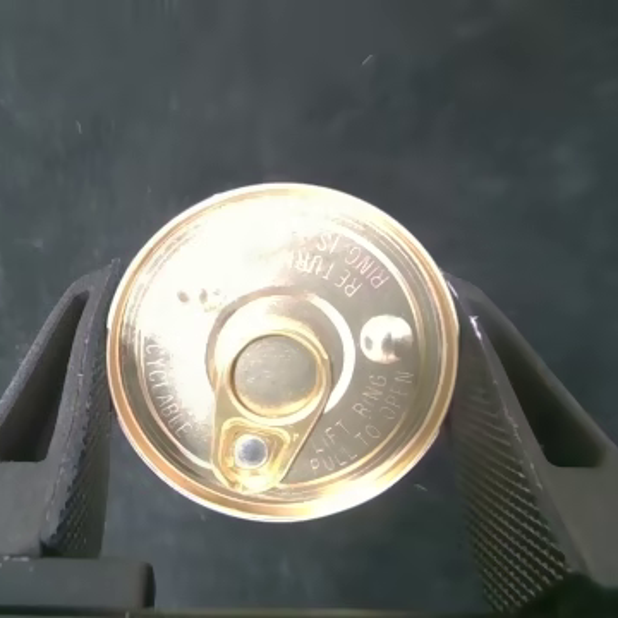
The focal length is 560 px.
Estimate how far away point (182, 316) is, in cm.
10.5
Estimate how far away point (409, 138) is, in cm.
14.5
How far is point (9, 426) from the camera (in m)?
0.088
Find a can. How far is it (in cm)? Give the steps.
Location: (278, 375)
Edge pixels: (107, 352), (455, 352)
Span in pixels = 455 − 107 = 348 px
True span ≈ 6.6 cm
Distance = focal length × true span ÷ span in pixels = 560 × 6.6 ÷ 348 = 10.6 cm
